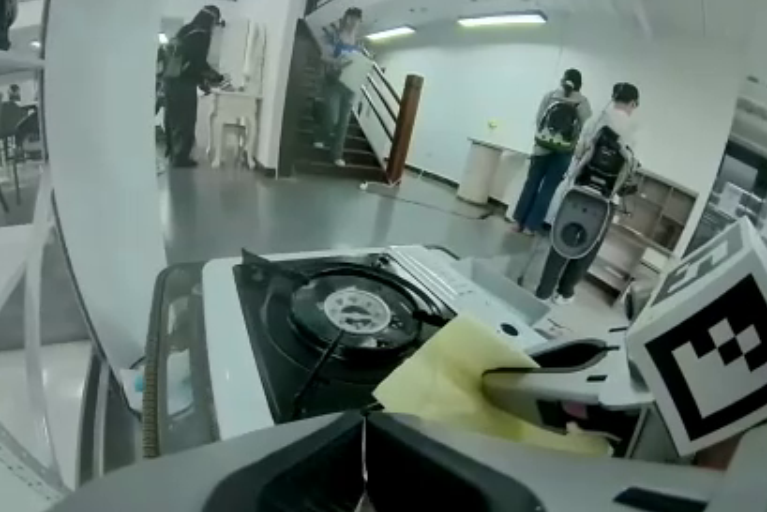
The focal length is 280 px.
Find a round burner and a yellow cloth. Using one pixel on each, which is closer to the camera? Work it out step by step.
Round burner: pixel (357, 312), depth ~ 28.9 cm
Yellow cloth: pixel (437, 383), depth ~ 19.6 cm
Comparison: 19.6 < 28.9
Answer: yellow cloth
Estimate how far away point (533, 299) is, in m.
0.48
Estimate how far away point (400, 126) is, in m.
3.02
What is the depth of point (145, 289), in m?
0.67
